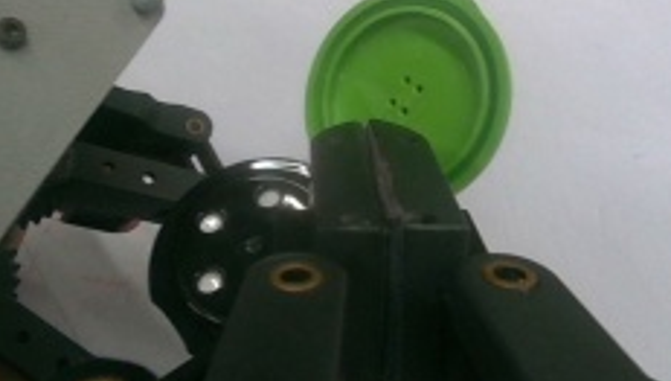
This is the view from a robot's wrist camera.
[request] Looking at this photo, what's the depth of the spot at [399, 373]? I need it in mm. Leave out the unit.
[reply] 78
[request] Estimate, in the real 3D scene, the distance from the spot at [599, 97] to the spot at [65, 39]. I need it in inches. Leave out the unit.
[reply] 8.3
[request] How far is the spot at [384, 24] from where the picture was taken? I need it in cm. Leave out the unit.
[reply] 11.2
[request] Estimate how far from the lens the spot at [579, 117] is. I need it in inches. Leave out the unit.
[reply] 9.5
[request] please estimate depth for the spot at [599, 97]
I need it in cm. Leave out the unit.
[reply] 24.6
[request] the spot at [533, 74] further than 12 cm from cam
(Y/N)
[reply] Y
